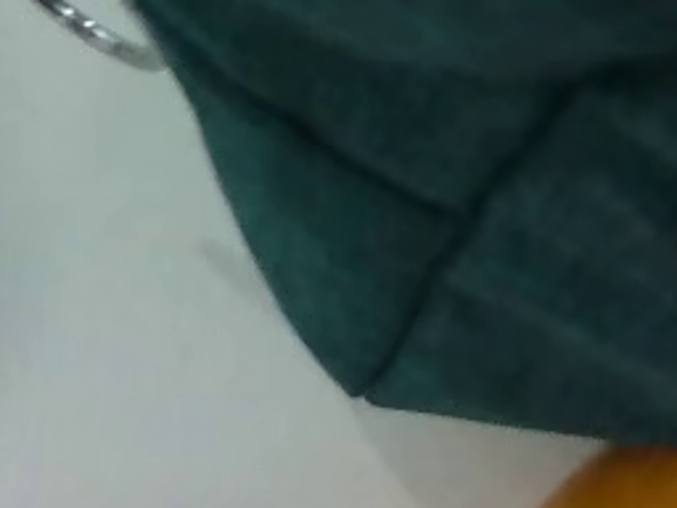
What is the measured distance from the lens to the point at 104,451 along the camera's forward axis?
0.761 feet

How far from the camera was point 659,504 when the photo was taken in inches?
8.07

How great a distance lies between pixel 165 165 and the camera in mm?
240

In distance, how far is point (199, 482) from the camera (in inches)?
9.11

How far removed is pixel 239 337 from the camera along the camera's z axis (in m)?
0.235

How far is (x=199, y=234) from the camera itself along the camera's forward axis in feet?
0.780

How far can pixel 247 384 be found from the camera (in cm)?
23.4

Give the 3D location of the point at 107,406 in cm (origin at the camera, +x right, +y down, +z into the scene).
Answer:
(-3.4, 2.2, 23.3)

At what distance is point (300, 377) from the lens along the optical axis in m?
0.234

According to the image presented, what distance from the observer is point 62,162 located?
0.790 feet
